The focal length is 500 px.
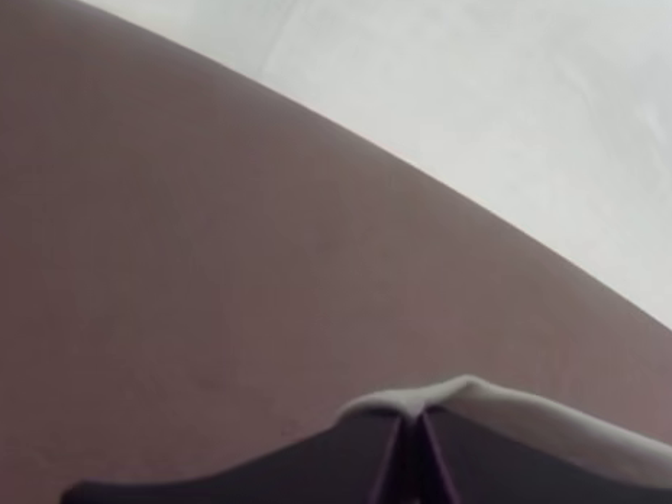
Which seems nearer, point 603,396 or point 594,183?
point 603,396

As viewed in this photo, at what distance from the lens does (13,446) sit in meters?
0.118

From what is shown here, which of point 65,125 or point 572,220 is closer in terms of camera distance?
point 65,125

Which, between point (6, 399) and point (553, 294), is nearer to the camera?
point (6, 399)

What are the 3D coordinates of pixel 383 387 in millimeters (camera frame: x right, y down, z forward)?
(17, 51, 182)

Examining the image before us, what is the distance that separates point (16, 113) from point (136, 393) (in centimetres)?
12.4

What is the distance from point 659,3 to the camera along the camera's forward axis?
9.43 inches

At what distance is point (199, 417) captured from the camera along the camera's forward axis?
149 mm

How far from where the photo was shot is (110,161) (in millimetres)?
179

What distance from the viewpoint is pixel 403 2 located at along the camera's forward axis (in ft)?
0.954

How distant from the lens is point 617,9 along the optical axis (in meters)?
0.253

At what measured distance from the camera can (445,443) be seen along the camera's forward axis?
71mm

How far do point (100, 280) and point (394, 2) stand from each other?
0.804ft

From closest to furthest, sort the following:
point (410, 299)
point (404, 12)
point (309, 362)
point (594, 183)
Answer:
point (309, 362) → point (410, 299) → point (404, 12) → point (594, 183)

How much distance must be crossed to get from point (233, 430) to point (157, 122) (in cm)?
12.8

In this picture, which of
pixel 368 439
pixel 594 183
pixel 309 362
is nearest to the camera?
pixel 368 439

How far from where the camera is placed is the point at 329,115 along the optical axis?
0.368 meters

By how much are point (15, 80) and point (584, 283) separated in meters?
0.321

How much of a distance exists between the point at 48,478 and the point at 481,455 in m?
0.125

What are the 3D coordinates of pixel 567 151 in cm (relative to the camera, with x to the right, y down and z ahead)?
(17.2, -7.9, 34.5)

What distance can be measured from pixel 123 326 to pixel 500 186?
1.033 ft

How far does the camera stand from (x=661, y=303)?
1.446 feet

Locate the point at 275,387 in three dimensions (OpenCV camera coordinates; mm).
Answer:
(-21, 46, 165)
